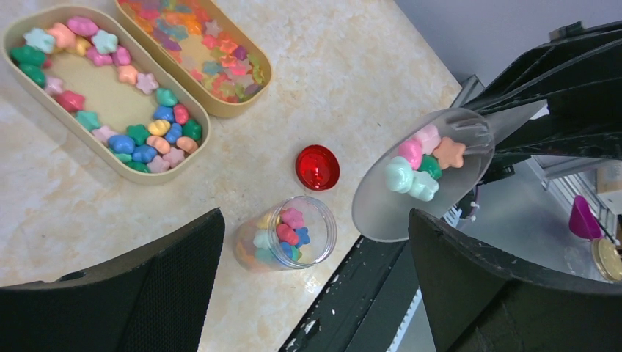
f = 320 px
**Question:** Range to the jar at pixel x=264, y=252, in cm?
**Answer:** The camera is 29.5 centimetres from the jar at pixel x=264, y=252.

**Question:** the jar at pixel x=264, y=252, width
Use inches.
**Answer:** Something like 2.3 inches.

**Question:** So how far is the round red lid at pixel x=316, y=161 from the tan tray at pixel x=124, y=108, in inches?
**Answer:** About 9.4 inches, straight-line.

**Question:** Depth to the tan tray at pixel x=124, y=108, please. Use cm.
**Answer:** 33.8 centimetres, roughly.

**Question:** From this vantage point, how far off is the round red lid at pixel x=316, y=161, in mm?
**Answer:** Close to 442 millimetres.

